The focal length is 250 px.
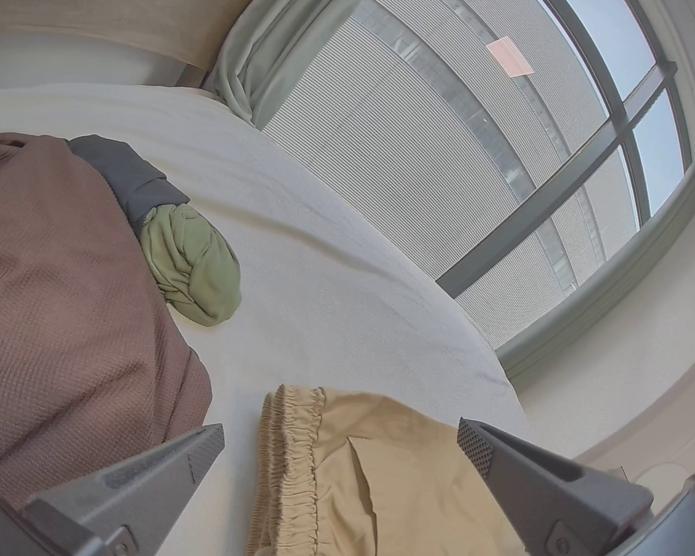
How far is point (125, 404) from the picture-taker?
0.099 m

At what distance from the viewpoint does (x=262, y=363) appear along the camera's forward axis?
0.224 m

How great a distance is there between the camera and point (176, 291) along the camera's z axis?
19.3cm

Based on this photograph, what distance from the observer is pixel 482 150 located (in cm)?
112.5

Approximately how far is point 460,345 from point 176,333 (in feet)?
2.739

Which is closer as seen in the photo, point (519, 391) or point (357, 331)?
point (357, 331)

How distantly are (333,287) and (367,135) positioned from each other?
93.8 centimetres

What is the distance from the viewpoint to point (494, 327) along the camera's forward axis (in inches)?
62.02

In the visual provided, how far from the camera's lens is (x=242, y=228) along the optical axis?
353mm

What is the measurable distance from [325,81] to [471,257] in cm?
118.8

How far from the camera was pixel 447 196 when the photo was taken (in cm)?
124.8

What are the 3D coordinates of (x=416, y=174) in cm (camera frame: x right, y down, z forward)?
(33.8, -51.2, 118.1)

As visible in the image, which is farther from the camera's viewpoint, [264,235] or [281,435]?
[264,235]

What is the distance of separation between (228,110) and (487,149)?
119.5 centimetres

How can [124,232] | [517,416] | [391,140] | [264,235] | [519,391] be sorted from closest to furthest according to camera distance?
[124,232]
[264,235]
[517,416]
[391,140]
[519,391]

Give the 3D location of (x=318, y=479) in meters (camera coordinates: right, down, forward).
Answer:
(-0.018, 0.129, 0.131)

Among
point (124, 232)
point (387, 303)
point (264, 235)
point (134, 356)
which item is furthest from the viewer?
point (387, 303)

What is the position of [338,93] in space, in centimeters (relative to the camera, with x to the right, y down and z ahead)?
(-3.1, -80.9, 96.7)

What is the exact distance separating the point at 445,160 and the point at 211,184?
113.5cm

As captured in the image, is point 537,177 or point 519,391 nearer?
point 537,177

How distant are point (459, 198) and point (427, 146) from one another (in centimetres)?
32.9

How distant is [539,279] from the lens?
1404mm

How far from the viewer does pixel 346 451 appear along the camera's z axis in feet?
0.564
